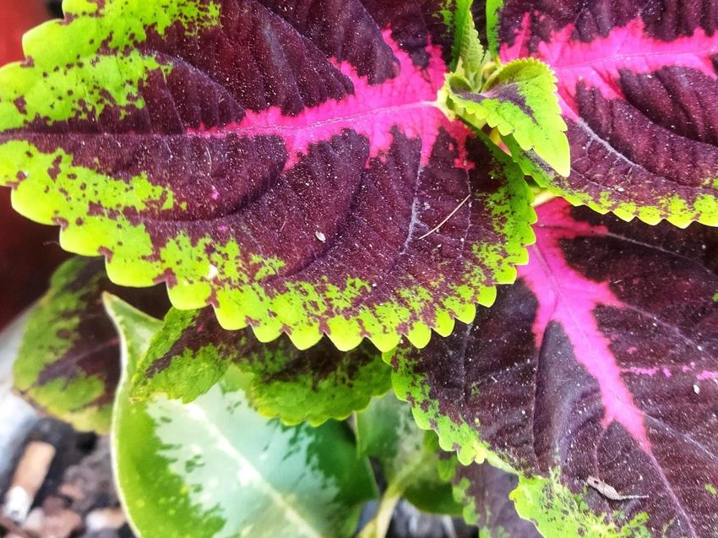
Prompt: What's the depth of the wood chip @ column 28, row 479 in this frame?
A) 24cm
B) 12cm
Response: A

Prompt: whats closer to the camera the spot at pixel column 284, row 77 or the small green leaf @ column 265, row 369
A) the small green leaf @ column 265, row 369
B) the spot at pixel column 284, row 77
Response: B

Prompt: How far from the wood chip @ column 28, row 479 is the small green leaf @ column 265, row 369?
A) 73cm
B) 37cm
C) 19cm
D) 10cm
Response: D

Prompt: What distance is there between the spot at pixel column 529, row 171 and the spot at pixel column 231, row 40?
A) 4cm
B) 3cm
Response: A

Prompt: Give me the depth of the spot at pixel column 716, row 174.
A) 9cm
B) 16cm
Response: B

Prompt: Please tell me the depth of the spot at pixel column 529, row 171 as seen from the camera.
A) 26cm
B) 16cm
Response: B

